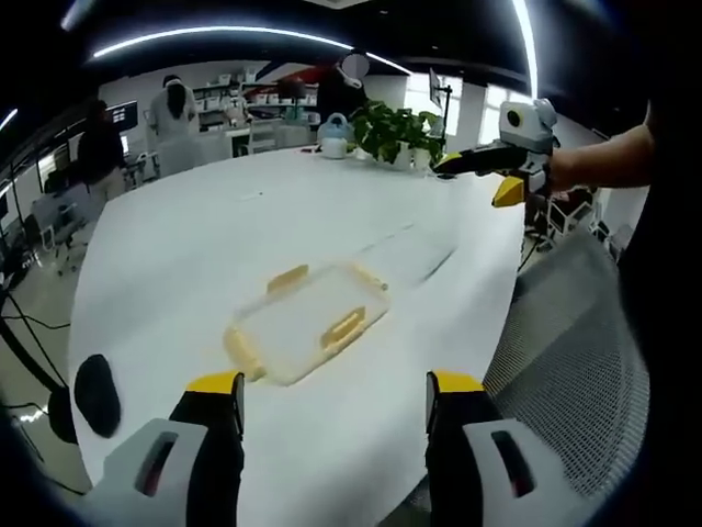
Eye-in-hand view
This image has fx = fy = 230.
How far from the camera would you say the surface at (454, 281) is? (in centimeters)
33
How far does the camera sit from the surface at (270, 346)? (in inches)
9
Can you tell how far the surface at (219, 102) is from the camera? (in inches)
138
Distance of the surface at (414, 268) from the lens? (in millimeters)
349
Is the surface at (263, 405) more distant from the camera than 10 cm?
Yep
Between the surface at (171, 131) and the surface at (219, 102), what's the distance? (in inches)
115
